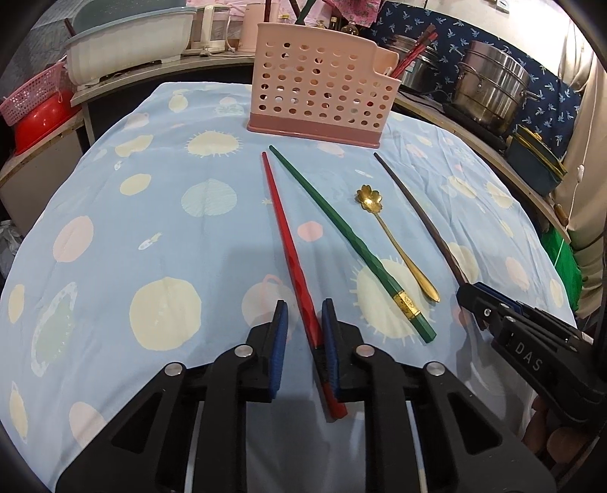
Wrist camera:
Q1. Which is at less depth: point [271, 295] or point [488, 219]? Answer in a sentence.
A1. Checking point [271, 295] against point [488, 219], the one with less depth is point [271, 295].

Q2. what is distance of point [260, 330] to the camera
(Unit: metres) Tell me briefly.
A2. By my estimate, point [260, 330] is 0.094 m from the camera.

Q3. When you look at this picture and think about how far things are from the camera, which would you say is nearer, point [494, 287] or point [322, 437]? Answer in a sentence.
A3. Of point [494, 287] and point [322, 437], the lower depth value goes to point [322, 437].

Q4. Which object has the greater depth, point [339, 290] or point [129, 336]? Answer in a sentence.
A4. Of point [339, 290] and point [129, 336], the more remote from the camera is point [339, 290].

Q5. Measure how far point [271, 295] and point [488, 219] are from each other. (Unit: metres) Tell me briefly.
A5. As the crow flies, point [271, 295] to point [488, 219] is 0.292 m.

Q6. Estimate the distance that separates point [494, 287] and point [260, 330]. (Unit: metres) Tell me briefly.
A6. The estimated distance from point [260, 330] to point [494, 287] is 0.215 m.

